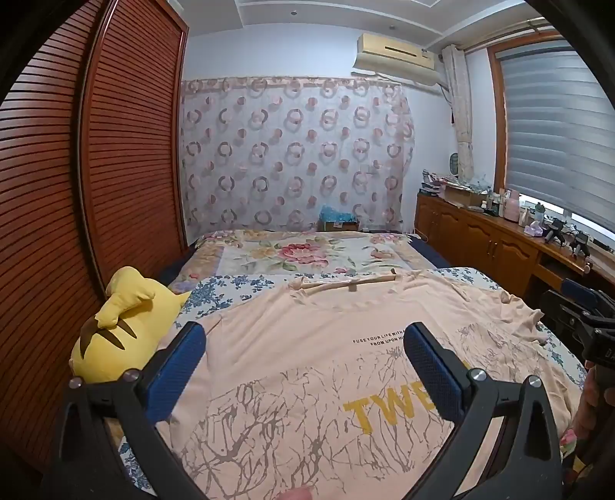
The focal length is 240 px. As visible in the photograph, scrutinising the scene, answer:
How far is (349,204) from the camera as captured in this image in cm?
219.5

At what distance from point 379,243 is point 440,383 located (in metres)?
1.448

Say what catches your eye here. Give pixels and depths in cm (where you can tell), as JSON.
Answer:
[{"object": "peach T-shirt", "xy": [307, 346], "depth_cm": 29.2}, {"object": "yellow plush toy", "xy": [118, 330], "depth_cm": 38.8}, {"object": "slatted wooden wardrobe", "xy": [58, 230]}, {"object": "floral bedspread", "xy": [307, 254], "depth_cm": 127.8}]

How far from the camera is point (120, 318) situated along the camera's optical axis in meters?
0.418

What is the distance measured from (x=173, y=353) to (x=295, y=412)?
0.587 feet

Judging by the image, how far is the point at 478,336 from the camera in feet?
0.932

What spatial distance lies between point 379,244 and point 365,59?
1659mm

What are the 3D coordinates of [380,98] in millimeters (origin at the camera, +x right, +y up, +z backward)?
(717, 1490, -1799)

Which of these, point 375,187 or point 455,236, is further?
point 375,187

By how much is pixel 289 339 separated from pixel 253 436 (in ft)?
0.485

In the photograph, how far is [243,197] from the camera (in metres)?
2.075

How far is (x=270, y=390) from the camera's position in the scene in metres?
0.222

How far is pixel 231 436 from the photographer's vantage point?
0.165m

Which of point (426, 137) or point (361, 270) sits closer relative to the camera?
point (361, 270)

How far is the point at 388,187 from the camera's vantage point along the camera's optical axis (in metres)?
2.124

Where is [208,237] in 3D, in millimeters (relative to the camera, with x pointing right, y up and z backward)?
(-603, 115, -1391)

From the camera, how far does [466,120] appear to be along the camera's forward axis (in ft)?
5.158

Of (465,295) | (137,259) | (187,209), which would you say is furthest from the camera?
(187,209)
